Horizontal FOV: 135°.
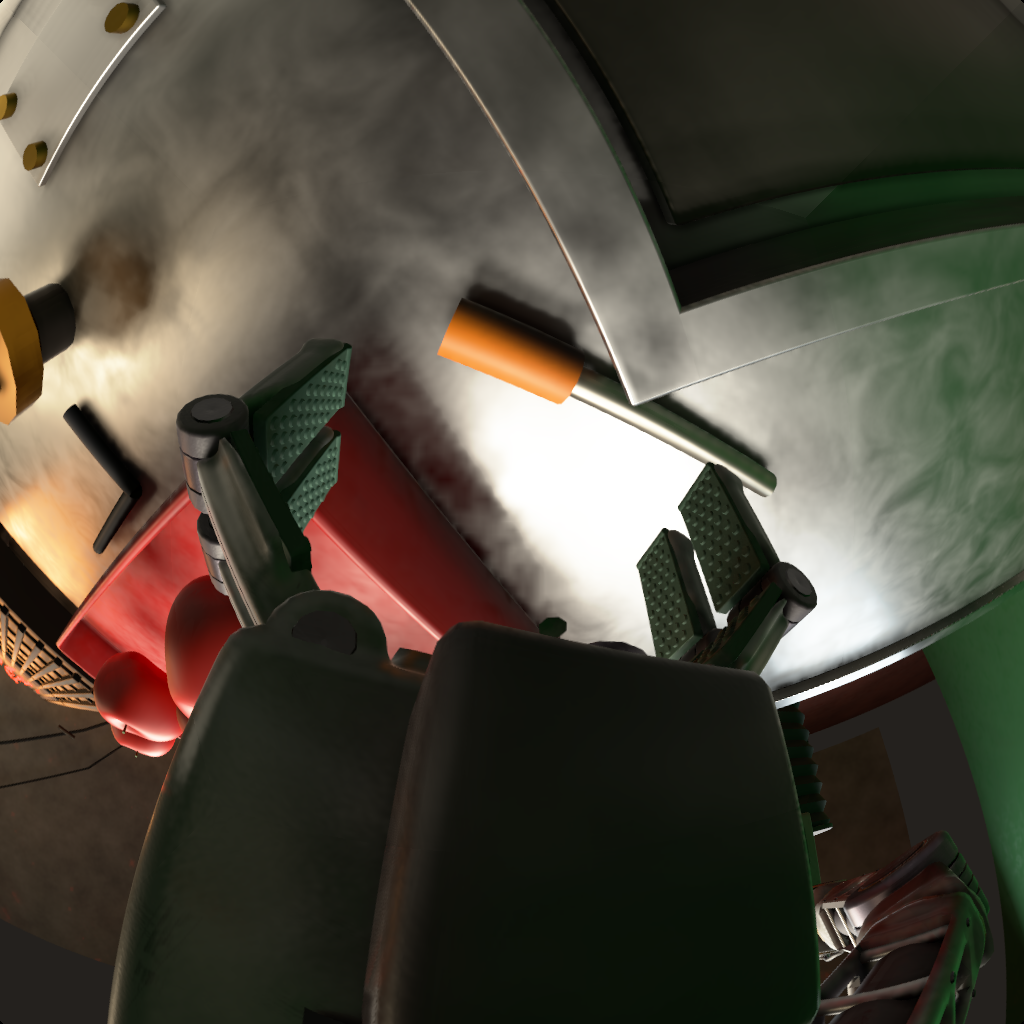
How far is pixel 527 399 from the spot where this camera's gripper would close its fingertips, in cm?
9.3

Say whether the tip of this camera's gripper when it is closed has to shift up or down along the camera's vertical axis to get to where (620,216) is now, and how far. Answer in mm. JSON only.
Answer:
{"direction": "up", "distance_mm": 77}

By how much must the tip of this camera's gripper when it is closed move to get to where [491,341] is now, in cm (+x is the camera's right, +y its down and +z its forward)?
(-0.9, -5.7, 3.6)

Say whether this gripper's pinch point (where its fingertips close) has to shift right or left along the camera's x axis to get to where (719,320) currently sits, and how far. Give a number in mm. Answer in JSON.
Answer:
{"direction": "right", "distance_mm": 70}

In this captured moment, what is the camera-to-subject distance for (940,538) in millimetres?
258

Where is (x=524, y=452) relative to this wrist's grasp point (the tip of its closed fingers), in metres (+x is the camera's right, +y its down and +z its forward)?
(0.006, -0.019, 0.103)

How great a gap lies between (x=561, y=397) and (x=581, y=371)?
1.5 cm

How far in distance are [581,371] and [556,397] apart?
1.7 cm

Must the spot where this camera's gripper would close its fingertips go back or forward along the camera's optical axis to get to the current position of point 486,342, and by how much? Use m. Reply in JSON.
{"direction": "forward", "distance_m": 0.036}

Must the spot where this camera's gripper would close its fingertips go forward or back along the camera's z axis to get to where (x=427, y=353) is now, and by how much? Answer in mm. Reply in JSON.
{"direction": "forward", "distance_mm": 68}

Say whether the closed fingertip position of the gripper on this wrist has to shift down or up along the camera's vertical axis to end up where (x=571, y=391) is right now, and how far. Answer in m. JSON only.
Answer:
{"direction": "up", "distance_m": 0.039}

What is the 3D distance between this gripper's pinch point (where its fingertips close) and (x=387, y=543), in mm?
97

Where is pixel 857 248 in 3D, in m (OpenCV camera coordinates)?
(0.130, -0.099, 0.106)

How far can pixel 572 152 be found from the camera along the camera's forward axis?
98 millimetres

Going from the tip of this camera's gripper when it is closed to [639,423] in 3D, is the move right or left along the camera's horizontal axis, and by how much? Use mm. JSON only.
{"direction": "right", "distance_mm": 61}

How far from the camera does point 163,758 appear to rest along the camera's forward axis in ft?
9.65

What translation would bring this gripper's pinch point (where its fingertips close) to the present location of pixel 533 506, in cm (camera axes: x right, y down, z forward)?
(1.2, 1.1, 12.7)

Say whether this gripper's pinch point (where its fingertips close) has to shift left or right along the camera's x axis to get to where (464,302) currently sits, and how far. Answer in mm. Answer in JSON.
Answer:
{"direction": "left", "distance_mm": 21}

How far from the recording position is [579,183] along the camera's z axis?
0.10 meters

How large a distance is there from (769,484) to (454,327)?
7.54 inches
